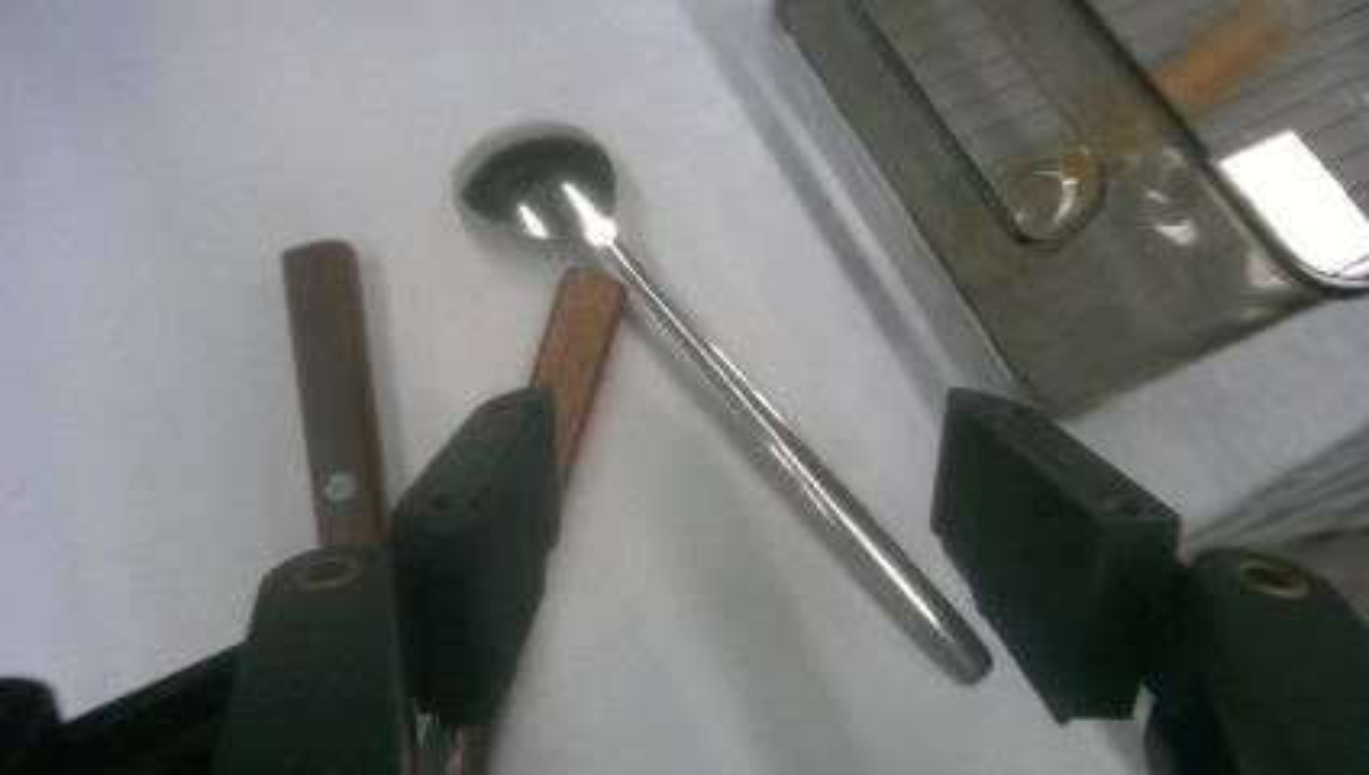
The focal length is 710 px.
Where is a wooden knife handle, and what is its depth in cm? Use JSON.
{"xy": [330, 353], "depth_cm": 16.0}
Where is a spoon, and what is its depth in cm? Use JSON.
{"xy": [544, 185], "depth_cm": 17.8}
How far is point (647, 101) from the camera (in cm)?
19.9
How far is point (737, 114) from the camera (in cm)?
20.0
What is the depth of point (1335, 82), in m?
0.21
